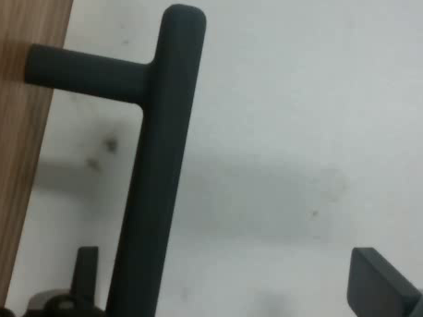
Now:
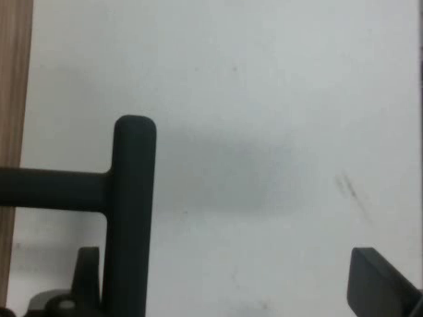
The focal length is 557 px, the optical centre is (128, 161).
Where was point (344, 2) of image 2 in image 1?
out of view
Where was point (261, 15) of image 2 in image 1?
out of view
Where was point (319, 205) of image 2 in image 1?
out of view
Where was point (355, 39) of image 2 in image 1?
out of view
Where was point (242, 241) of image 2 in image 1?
out of view
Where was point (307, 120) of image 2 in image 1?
out of view
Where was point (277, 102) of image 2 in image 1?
out of view
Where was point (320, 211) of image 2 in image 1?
out of view
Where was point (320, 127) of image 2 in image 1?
out of view
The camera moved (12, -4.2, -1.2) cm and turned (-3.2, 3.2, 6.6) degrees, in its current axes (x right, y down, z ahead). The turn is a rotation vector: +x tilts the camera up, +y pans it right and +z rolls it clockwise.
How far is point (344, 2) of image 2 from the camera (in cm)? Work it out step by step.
In image 1: out of view, so can't triangulate
Estimated depth ≈ 27.8 cm
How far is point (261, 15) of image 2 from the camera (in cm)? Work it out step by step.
In image 1: out of view, so can't triangulate
Estimated depth ≈ 27.7 cm
